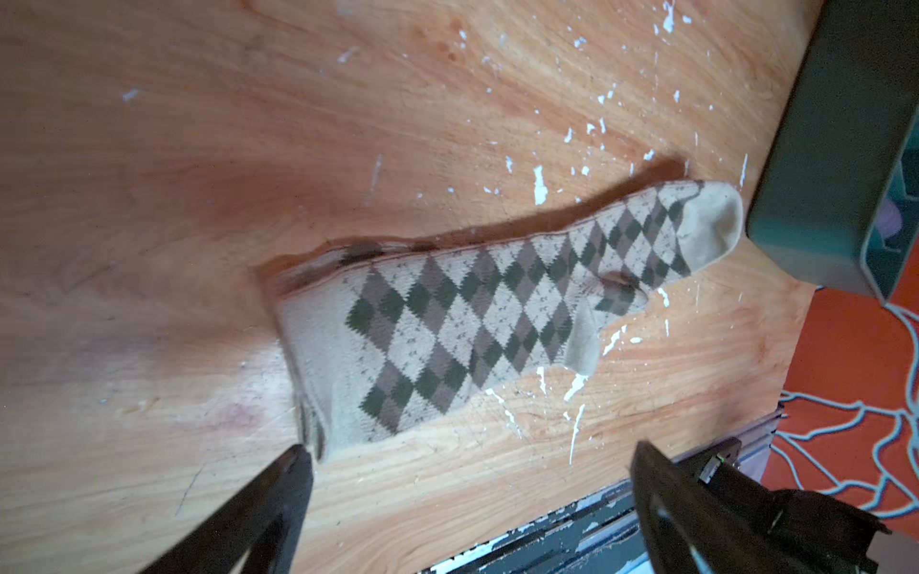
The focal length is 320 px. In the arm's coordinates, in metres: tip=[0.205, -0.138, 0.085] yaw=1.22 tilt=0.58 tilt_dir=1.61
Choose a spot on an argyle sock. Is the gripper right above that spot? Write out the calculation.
Argyle sock: at (409, 327)
Spot straight below the gripper: (387, 361)
Error right in the image ≈ 0.011 m
Error up in the image ≈ 0.013 m
Image right, in the arm's axes = (cos(yaw), sin(yaw)) = (cos(1.22), sin(1.22)) = (0.344, 0.939)
Image up, in the arm's axes = (-sin(yaw), cos(yaw)) = (-0.939, 0.344)
Move = error right · image right + error up · image up = 0.011 · (0.344, 0.939) + 0.013 · (-0.939, 0.344) = (-0.008, 0.015) m
New position = tip + move = (0.205, -0.138) + (-0.008, 0.015) = (0.197, -0.123) m
Distance to move = √((-0.008)² + 0.015²) = 0.017 m
Lined up (within 0.02 m)? 0.017 < 0.02, so yes
